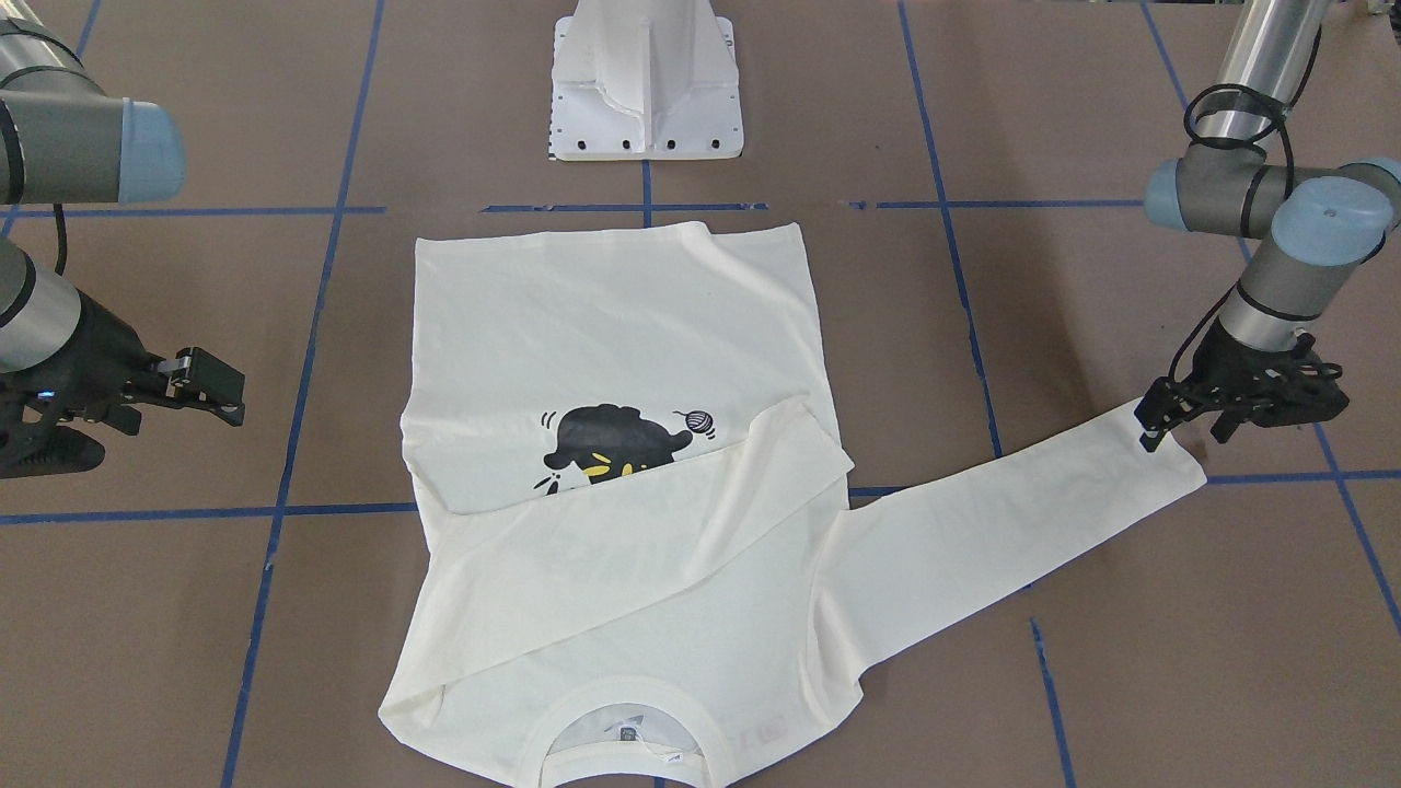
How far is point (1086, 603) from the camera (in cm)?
81.0
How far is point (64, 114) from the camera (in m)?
0.52
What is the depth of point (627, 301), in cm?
92.9
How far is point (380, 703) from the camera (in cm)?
73.0
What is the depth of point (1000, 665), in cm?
77.7
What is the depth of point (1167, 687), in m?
0.78
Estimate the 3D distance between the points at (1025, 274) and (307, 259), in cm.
91.2
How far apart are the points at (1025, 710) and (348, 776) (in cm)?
65.7
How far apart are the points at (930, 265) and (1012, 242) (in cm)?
12.8
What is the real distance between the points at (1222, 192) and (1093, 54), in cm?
50.1
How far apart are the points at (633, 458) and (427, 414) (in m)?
0.23
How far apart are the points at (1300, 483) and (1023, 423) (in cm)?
32.6
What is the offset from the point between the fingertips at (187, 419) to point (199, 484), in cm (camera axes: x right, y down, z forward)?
-9.1, 7.4, 15.3
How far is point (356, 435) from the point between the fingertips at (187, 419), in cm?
19.7
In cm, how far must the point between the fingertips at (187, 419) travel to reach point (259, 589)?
21.2
